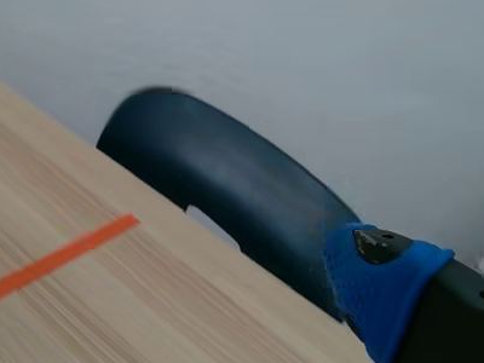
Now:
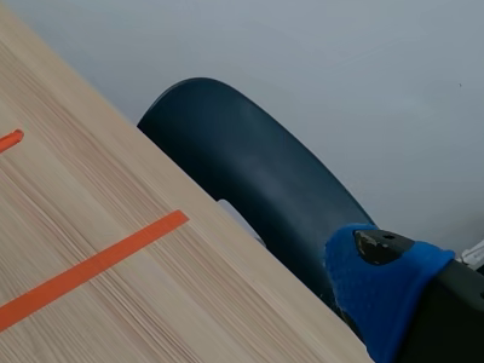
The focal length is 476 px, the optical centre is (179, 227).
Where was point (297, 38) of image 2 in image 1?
[268, 49]
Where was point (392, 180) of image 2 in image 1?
[397, 180]
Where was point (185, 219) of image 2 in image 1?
[136, 222]
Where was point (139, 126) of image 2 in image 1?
[98, 146]
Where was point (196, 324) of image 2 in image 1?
[143, 325]
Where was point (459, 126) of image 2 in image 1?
[455, 113]
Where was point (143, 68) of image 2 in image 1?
hidden
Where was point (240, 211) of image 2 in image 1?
[205, 213]
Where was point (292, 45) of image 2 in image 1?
[264, 57]
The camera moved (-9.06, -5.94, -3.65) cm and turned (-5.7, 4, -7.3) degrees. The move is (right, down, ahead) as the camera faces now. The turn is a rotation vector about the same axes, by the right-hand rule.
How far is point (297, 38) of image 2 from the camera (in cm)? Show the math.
In image 1: (268, 49)
Lens distortion: small
With the camera's turn undone = (268, 49) rotated by (5.7, -4, 7.3) degrees = (263, 7)
Shift in x = 263 - 297 = -34 px
Pixels from centre = 263 - 179 = 84 px
Depth = (focal length * move right - pixels from centre * move ahead) / shift = (476 * (-9.06) - 84 * (-3.65)) / (-34) = (-4312.56 - (-306.6)) / (-34) = -4005.96 / (-34) = 117.8 cm
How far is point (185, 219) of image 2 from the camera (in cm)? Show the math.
In image 1: (136, 222)
Lens distortion: small
With the camera's turn undone = (136, 222) rotated by (5.7, -4, 7.3) degrees = (106, 167)
Shift in x = 106 - 185 = -79 px
Pixels from centre = 106 - 179 = -73 px
Depth = (focal length * move right - pixels from centre * move ahead) / shift = (476 * (-9.06) - (-73) * (-3.65)) / (-79) = (-4312.56 - 266.45) / (-79) = -4579.01 / (-79) = 58.0 cm
